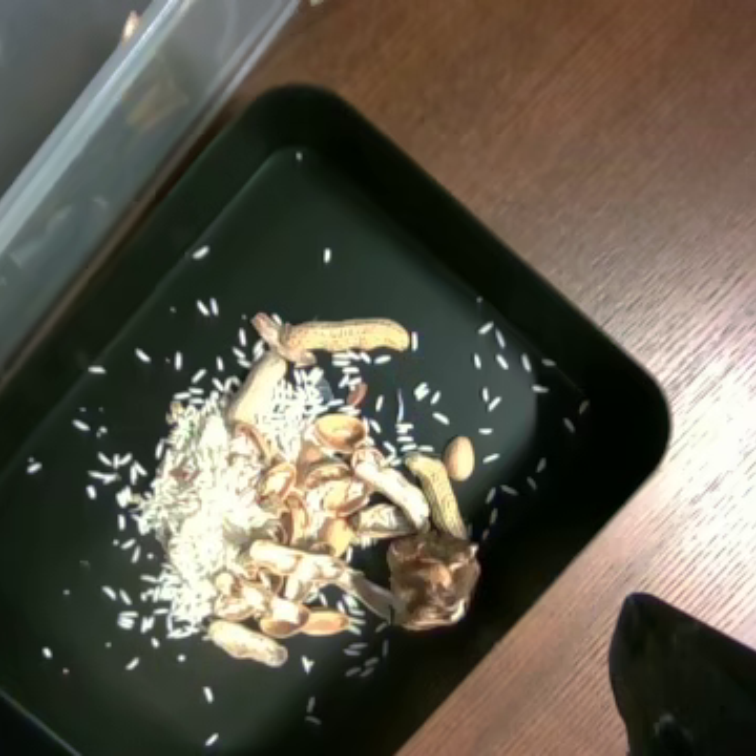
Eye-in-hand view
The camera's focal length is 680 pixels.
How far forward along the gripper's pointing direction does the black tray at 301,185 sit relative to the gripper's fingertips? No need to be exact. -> Roughly 0.21 metres.
